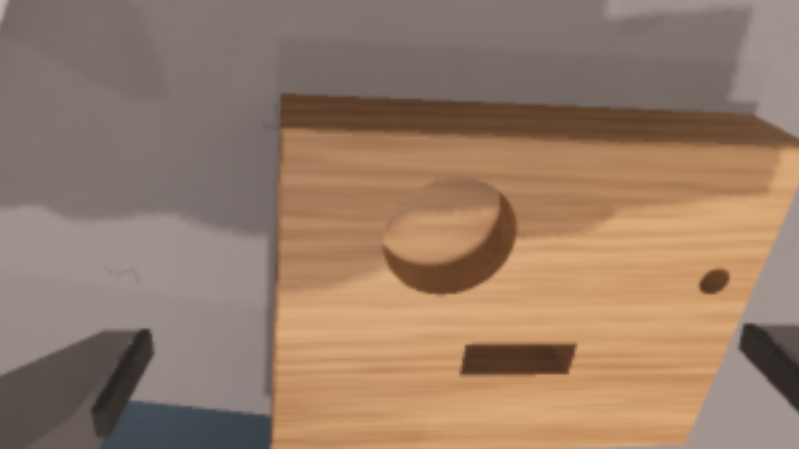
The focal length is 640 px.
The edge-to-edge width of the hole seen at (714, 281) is 0.007 m.
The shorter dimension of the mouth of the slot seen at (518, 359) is 0.009 m.
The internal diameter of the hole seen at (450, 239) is 0.026 m.
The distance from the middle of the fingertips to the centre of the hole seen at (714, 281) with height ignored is 0.068 m.
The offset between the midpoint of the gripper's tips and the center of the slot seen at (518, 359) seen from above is 0.042 m.
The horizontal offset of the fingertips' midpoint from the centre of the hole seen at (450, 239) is 0.009 m.
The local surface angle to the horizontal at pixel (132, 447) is 90°.
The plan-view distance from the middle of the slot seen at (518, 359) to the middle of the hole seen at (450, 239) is 0.036 m.
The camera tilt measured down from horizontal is 58°.
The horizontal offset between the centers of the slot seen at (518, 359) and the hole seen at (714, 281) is 0.044 m.
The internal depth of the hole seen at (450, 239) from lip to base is 0.011 m.
